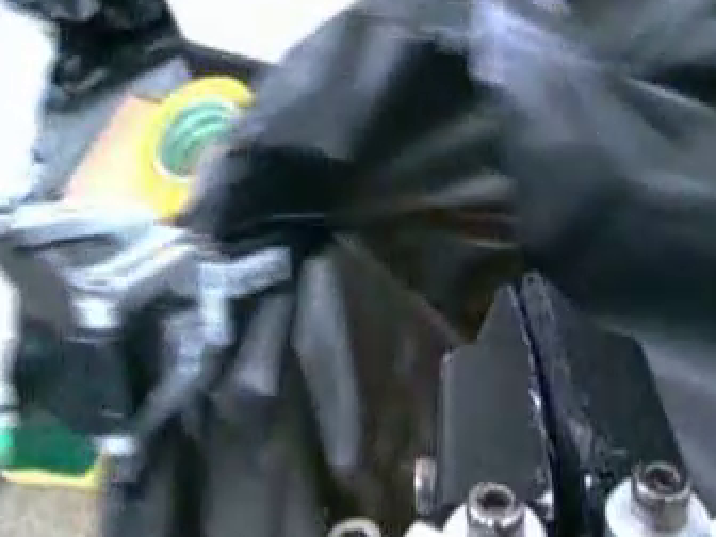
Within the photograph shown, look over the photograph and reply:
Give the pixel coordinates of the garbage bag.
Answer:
(674, 184)

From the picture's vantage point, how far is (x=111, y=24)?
3.053 feet

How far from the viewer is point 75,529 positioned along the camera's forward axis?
0.641 metres

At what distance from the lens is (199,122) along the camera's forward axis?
746mm

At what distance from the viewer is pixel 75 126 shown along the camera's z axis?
0.912 meters

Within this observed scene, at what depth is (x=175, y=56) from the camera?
2.997 ft
